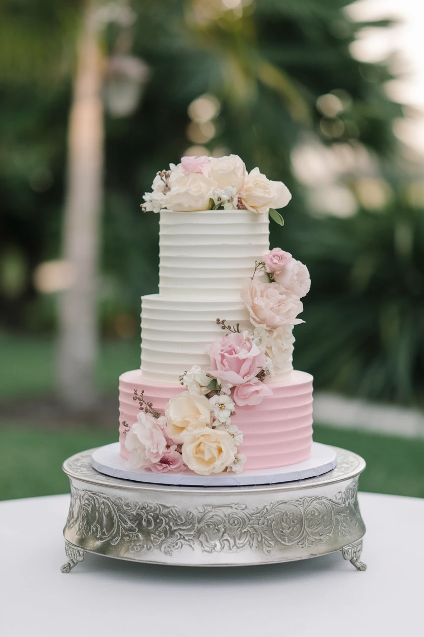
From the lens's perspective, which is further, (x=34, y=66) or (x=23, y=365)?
(x=23, y=365)

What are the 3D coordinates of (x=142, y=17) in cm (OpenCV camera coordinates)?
(-79, -345, 1009)

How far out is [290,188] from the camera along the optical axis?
42.3 ft

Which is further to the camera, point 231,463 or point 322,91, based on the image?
point 322,91

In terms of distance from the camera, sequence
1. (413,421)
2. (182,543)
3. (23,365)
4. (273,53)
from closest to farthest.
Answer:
(182,543)
(413,421)
(273,53)
(23,365)

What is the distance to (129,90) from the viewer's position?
9.94 meters

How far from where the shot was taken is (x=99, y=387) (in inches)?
455

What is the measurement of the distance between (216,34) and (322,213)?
276cm

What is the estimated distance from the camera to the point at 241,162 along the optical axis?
11.1 feet

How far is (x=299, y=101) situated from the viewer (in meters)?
10.5

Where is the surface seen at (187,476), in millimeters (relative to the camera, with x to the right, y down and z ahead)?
(-86, 559, 3111)

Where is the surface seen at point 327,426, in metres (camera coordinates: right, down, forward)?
(1.18, 1.09, 8.94)

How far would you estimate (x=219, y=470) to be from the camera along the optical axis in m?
3.05

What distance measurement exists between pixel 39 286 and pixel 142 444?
16416 mm

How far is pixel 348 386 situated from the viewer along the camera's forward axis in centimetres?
966

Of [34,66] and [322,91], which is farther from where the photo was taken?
[322,91]

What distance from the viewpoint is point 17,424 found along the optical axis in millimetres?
9500

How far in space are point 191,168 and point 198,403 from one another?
3.08 ft

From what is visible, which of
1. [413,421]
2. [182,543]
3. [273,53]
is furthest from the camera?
[273,53]

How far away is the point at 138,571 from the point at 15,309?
657 inches

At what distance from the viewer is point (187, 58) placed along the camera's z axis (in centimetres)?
1124

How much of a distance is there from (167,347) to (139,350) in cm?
1173

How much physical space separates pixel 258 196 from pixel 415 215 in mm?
7181
